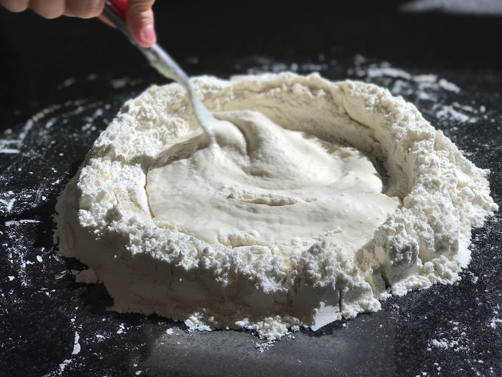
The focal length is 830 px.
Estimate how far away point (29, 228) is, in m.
0.54
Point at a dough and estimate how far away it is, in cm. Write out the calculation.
Position in the image: (270, 203)
Edge pixels: (58, 212), (488, 194)
Size in the image = sqrt((488 - 58)**2 + (212 - 194)**2) = 430 px
Real size ~ 27.0 cm
Depth = focal length * real size / size in the image = 830 * 27.0 / 430 = 52.1 cm
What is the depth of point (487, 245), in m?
0.52
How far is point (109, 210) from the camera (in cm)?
49.9
